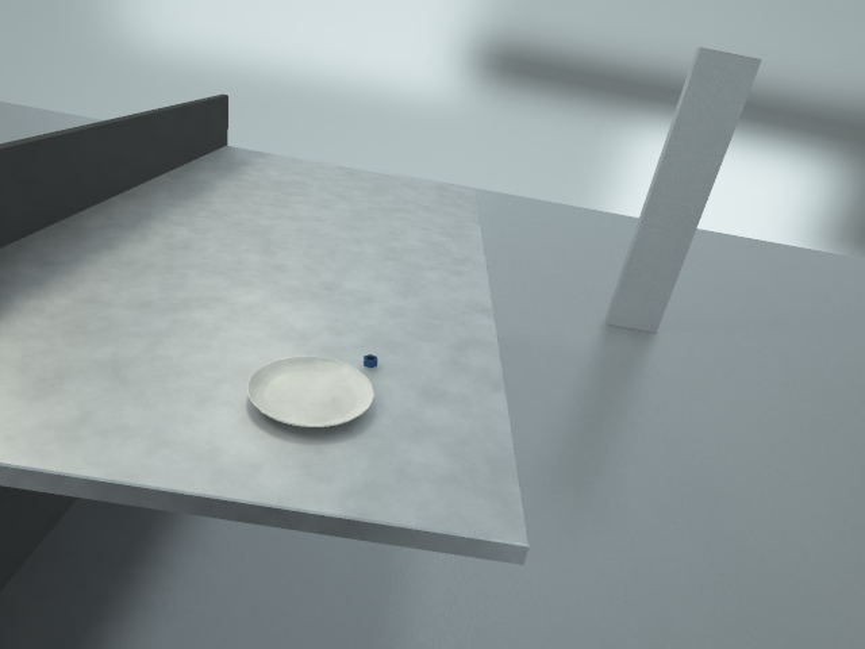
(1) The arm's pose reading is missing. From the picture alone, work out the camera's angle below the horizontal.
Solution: ~26°
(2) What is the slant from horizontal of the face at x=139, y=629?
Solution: ~0°
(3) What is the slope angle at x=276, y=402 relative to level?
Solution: ~1°
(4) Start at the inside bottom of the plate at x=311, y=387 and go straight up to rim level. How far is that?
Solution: ~11 mm
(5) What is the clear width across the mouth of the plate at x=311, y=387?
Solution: ~155 mm
